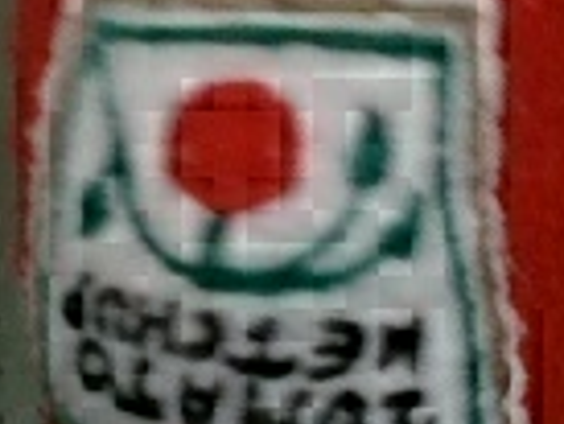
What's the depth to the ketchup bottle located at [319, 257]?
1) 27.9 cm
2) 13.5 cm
2
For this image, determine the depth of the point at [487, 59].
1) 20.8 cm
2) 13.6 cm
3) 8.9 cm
2
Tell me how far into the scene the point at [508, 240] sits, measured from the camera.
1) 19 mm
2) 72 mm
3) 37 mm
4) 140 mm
4
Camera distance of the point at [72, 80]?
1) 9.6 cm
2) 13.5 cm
2
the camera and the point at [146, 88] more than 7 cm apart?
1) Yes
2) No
1
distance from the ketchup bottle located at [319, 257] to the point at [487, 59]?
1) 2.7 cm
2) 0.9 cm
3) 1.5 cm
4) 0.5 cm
1
